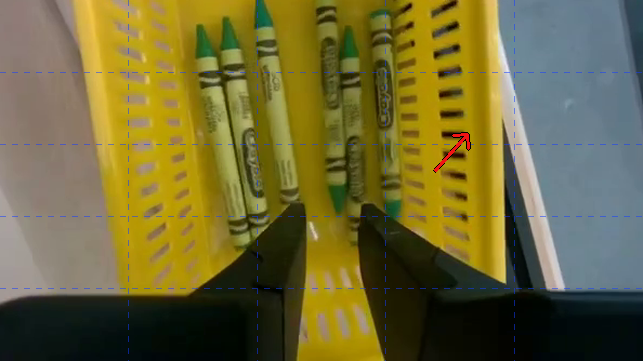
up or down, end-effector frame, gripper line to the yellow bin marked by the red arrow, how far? up: 2.4 centimeters
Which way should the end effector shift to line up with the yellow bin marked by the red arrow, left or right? right
